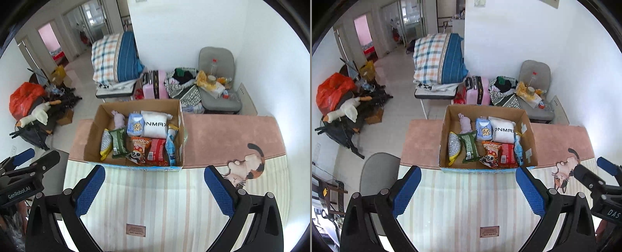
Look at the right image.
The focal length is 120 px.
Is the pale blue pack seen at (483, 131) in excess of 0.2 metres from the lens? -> Yes
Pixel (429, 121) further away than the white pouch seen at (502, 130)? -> Yes
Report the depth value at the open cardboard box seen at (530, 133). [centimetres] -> About 41.5 centimetres
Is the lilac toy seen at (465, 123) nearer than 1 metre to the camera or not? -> Yes
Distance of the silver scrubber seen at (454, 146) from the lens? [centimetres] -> About 43.1 centimetres
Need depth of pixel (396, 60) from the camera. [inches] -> About 87.7 inches
